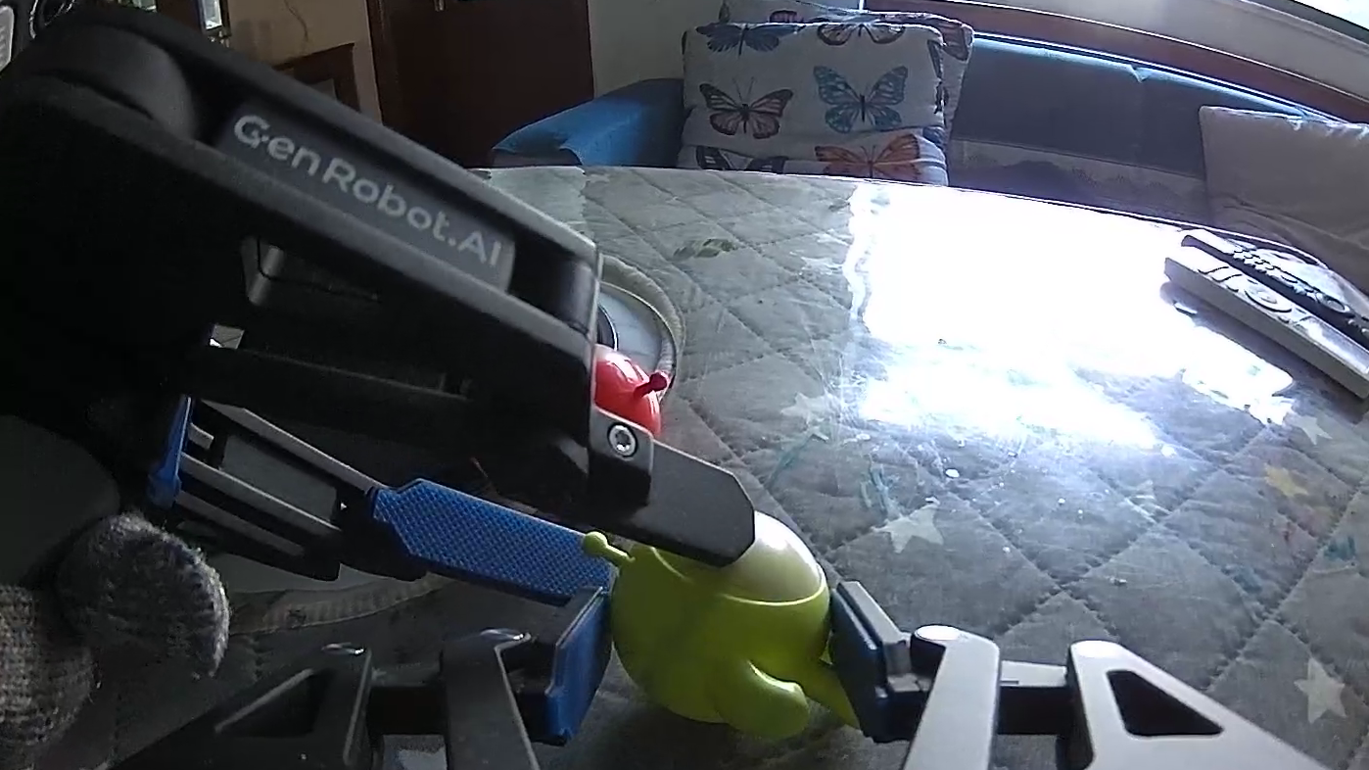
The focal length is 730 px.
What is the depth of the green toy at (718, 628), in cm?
13.2
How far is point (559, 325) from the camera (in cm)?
8.3
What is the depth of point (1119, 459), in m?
0.24
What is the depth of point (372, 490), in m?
0.14
